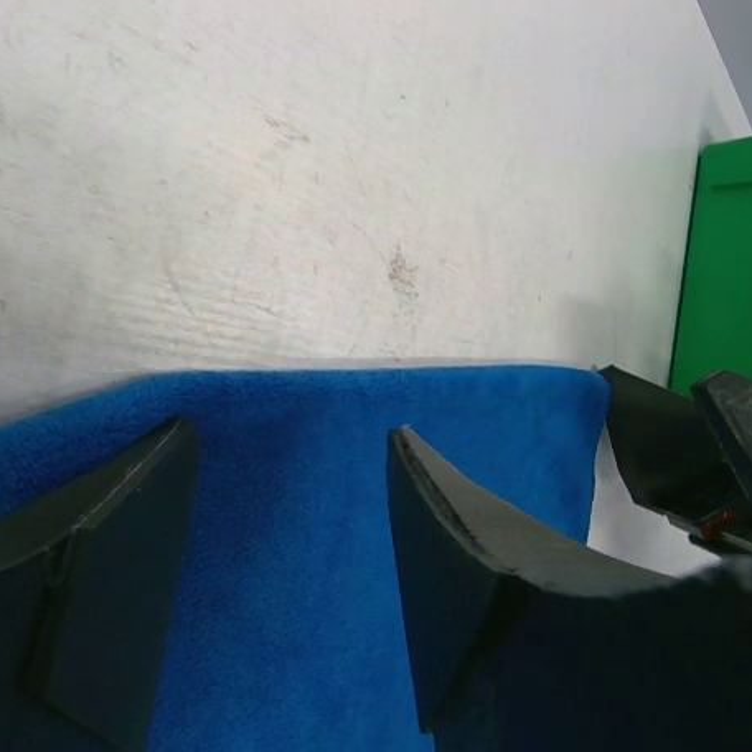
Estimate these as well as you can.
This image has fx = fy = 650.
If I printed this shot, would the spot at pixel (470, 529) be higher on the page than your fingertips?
no
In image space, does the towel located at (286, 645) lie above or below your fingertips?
below
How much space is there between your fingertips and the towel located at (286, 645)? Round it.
3 inches
